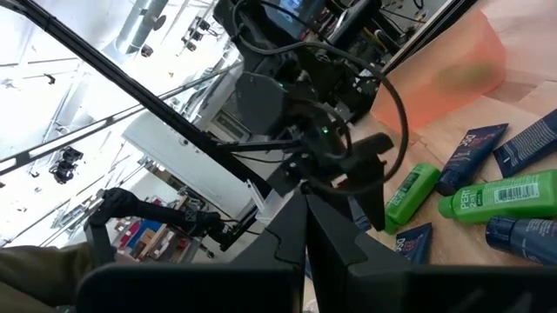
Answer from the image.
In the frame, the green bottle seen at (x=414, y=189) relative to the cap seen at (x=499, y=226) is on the left.
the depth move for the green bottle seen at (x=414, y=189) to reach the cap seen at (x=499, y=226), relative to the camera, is closer
